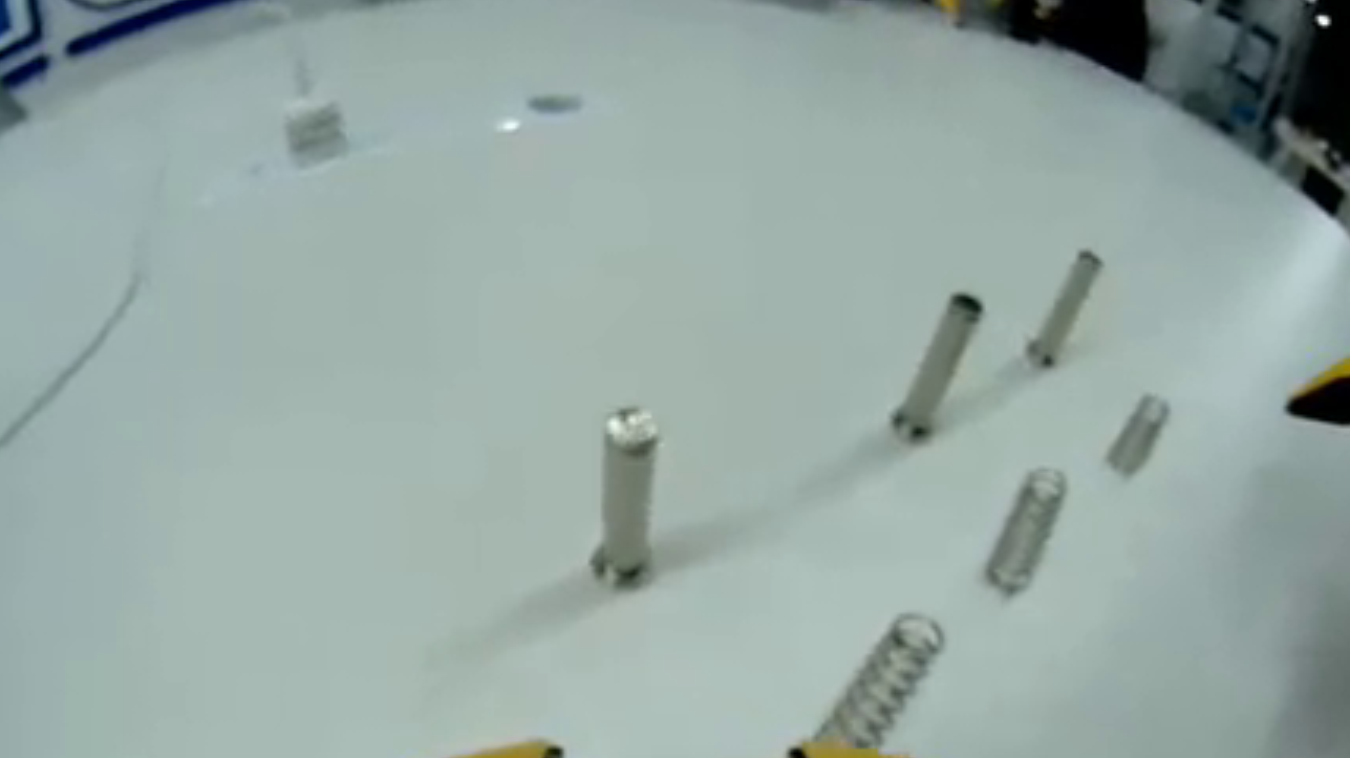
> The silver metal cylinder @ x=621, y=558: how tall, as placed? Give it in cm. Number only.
5.8
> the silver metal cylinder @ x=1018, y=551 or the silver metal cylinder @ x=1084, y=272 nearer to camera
silver metal cylinder @ x=1018, y=551
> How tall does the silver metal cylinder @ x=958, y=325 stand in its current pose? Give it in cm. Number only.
5.7
